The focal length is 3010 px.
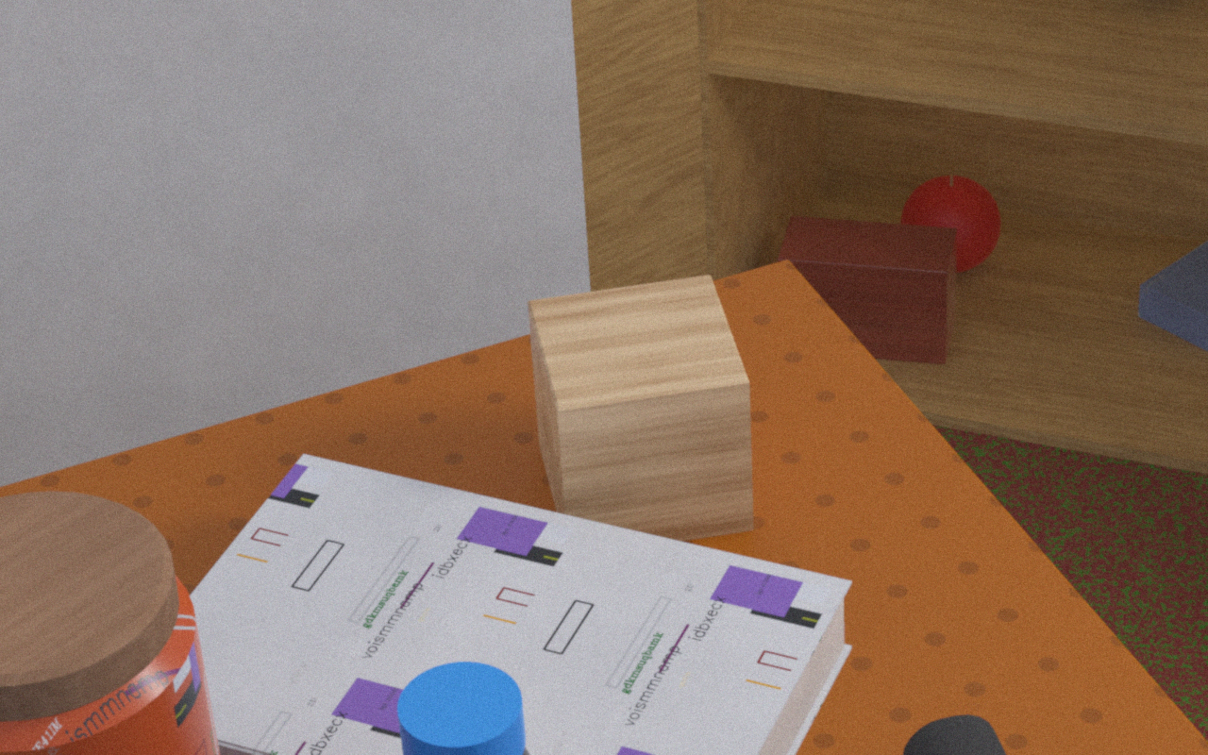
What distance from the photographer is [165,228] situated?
49.85 inches

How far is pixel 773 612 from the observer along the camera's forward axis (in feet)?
2.949

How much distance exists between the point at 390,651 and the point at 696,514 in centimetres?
12.2

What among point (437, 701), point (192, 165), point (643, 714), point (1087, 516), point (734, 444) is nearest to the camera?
point (437, 701)

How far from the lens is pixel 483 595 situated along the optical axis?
0.913 m

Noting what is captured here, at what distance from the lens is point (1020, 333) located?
7.513 feet

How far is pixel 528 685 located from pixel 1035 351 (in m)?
1.439

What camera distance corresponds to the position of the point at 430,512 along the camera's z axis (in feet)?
3.103

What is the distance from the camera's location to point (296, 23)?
4.060 feet

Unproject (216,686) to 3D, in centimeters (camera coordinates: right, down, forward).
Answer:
(-11.4, 9.1, 88.6)

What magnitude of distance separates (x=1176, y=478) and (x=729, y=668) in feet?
4.362

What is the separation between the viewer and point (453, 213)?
1321mm

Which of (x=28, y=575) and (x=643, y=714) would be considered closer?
(x=28, y=575)

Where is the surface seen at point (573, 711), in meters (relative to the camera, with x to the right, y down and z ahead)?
(-0.009, 0.096, 0.869)

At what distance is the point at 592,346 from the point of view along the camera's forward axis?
3.134ft

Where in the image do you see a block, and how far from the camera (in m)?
(644, 409), 0.935 m

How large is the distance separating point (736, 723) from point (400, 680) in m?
0.101

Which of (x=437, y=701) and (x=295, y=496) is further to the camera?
(x=295, y=496)
